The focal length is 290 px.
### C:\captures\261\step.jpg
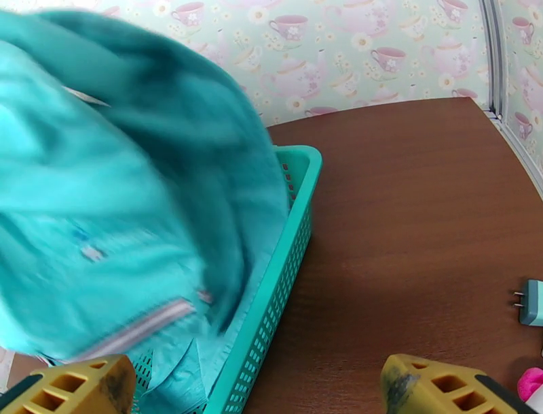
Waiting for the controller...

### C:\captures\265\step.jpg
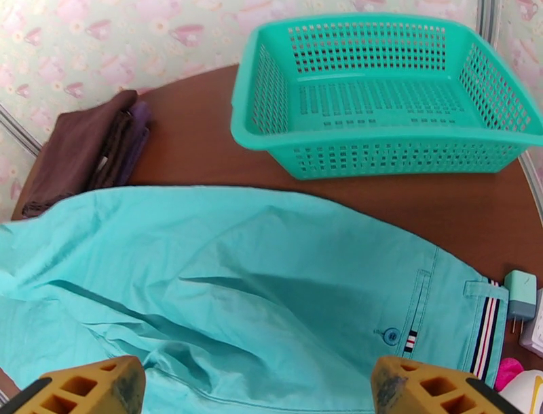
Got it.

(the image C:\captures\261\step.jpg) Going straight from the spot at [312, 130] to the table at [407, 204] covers 253mm.
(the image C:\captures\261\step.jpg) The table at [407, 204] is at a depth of 325mm.
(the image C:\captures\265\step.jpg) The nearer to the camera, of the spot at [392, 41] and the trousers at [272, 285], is the trousers at [272, 285].
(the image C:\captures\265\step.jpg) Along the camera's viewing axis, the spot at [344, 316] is 242mm out.
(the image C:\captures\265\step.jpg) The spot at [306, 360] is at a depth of 189mm.
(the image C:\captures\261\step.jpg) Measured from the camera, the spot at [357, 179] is 386mm away.
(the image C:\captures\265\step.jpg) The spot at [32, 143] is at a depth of 617mm.
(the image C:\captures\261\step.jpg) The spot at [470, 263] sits 243mm from the camera.
